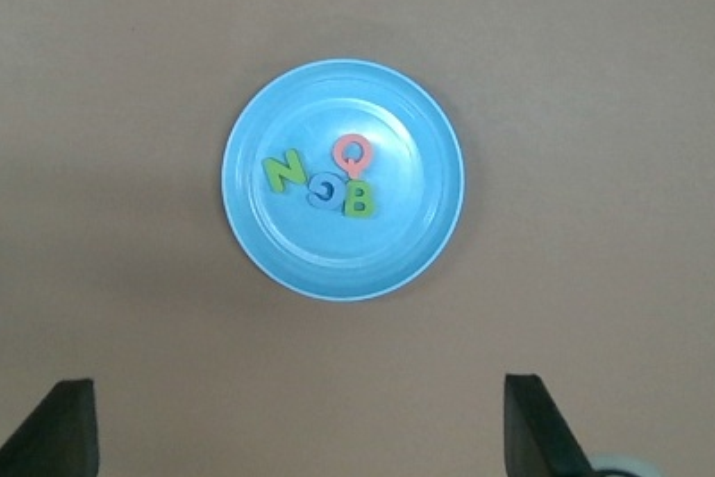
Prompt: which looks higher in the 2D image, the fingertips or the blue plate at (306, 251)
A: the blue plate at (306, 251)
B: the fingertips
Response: A

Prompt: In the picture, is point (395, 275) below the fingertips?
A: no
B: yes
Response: A

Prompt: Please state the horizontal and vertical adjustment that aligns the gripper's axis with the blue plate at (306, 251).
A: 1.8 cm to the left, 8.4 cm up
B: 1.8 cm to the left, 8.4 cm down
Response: B

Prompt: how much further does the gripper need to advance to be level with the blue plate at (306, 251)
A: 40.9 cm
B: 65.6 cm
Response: A

